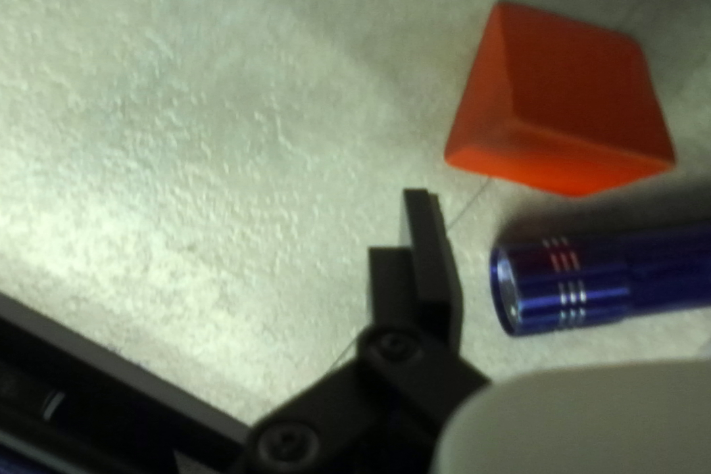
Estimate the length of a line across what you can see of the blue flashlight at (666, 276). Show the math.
Physical size: about 2.2 cm
Opposite edges: (659, 226), (671, 310)
Apparent size = sqrt((671 - 659)^2 + (310 - 226)^2) = 85 px
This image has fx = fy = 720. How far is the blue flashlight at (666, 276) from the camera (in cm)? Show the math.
Depth = focal length * physical size / apparent size = 720 * 2.2 / 85 = 18.6 cm
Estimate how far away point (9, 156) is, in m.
0.180
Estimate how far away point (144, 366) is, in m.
0.205
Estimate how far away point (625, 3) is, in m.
0.181
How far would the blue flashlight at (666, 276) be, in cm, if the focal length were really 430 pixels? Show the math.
Depth = focal length * physical size / apparent size = 430 * 2.2 / 85 = 11.1 cm
